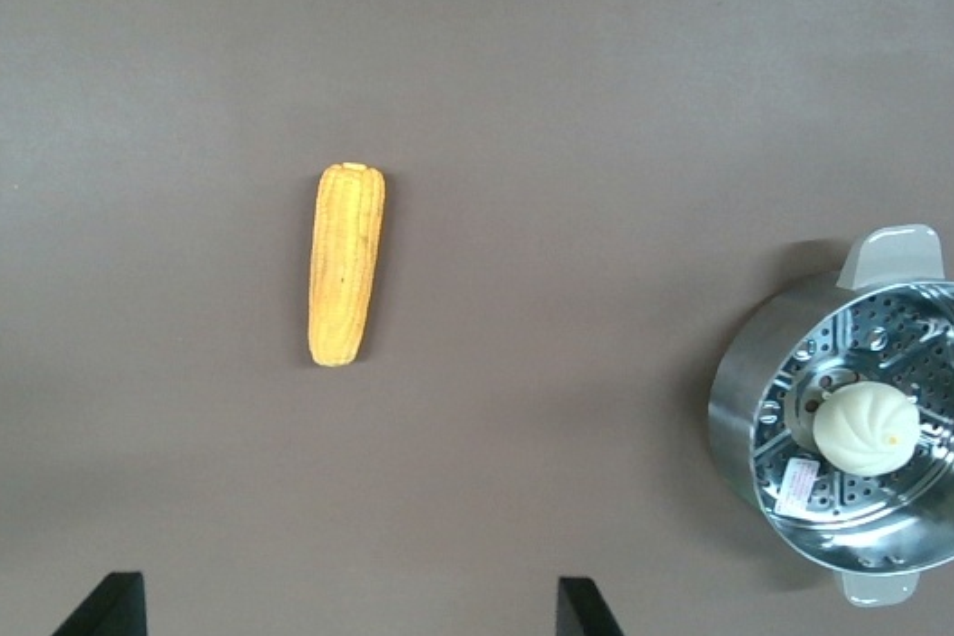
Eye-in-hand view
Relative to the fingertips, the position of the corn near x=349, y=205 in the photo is higher.
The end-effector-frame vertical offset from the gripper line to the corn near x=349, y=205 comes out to 11.6 cm up.
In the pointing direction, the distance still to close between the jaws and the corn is 36.3 cm.
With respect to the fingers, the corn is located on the left.
